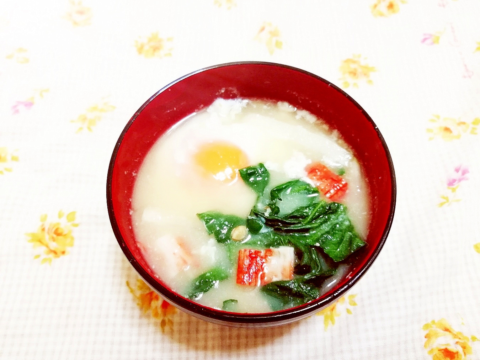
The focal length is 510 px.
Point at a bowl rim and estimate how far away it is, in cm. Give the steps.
Position in the image: (234, 315)
Opposite edges: (116, 233), (389, 229)
Span in the image = sqrt((389 - 116)^2 + (233 - 229)^2) = 273 px
Physical span ≈ 9.7 cm
Distance from the camera = focal length * physical span / span in the image = 510 * 9.7 / 273 = 18.1 cm
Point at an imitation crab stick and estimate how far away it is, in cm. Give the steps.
Position in the image: (265, 266)
Opposite edges: (236, 271), (293, 259)
Span in the image = sqrt((293 - 236)^2 + (271 - 259)^2) = 58 px
Physical span ≈ 2.4 cm
Distance from the camera = focal length * physical span / span in the image = 510 * 2.4 / 58 = 21.1 cm
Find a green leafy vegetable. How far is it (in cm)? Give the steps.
Position in the image: (285, 228)
Opposite edges: (219, 241), (354, 230)
Span in the image = sqrt((354 - 219)^2 + (241 - 230)^2) = 135 px
Physical span ≈ 5.8 cm
Distance from the camera = focal length * physical span / span in the image = 510 * 5.8 / 135 = 21.9 cm
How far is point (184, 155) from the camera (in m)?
0.255
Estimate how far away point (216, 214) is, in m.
0.231
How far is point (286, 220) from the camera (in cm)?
21.9
